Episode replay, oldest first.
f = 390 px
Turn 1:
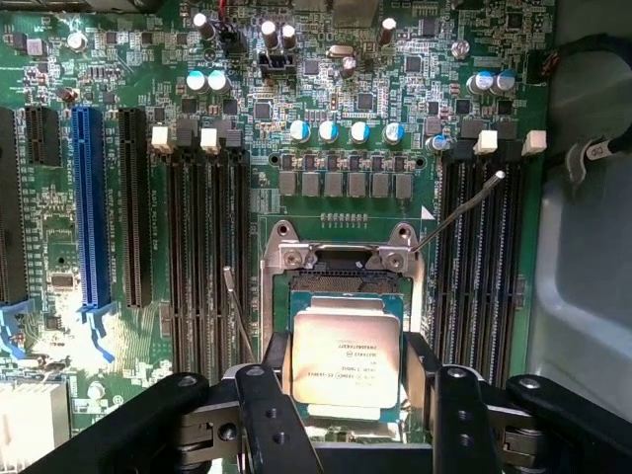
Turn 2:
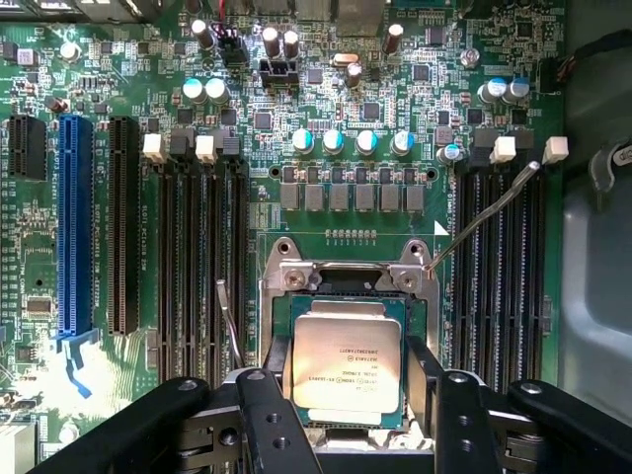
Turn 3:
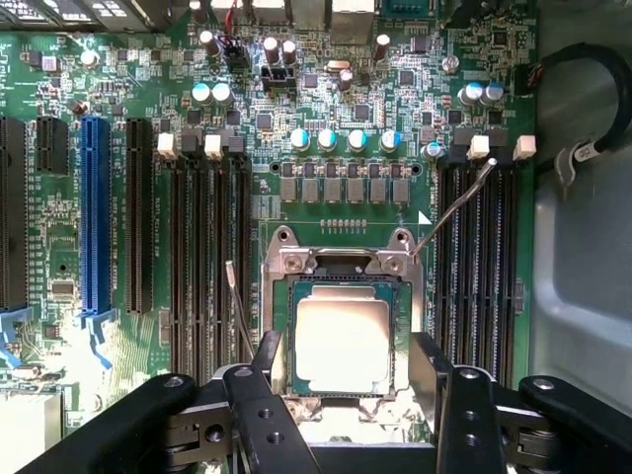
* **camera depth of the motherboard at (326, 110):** 18 cm
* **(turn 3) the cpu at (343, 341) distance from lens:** 18 cm
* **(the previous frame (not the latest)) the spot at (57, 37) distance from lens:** 17 cm
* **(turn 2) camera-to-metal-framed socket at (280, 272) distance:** 16 cm
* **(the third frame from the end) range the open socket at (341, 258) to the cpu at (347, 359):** 5 cm
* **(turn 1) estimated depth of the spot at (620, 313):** 14 cm
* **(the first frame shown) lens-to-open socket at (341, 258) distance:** 18 cm
